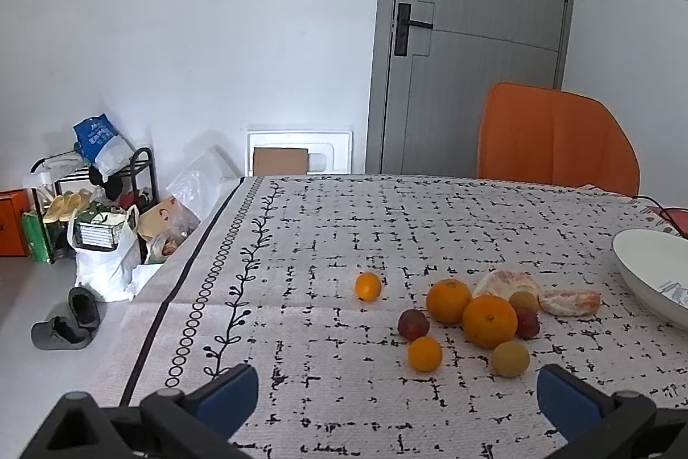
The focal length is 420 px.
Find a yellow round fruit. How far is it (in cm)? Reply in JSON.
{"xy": [424, 353], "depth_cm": 29.3}
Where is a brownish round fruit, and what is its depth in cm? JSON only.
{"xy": [411, 324], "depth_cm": 32.1}
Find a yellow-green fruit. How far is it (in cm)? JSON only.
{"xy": [510, 358], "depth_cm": 29.5}
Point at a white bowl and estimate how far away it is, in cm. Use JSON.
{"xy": [687, 283], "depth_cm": 44.0}
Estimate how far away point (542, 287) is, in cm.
41.7
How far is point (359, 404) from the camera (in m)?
0.266
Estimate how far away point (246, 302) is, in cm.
34.5
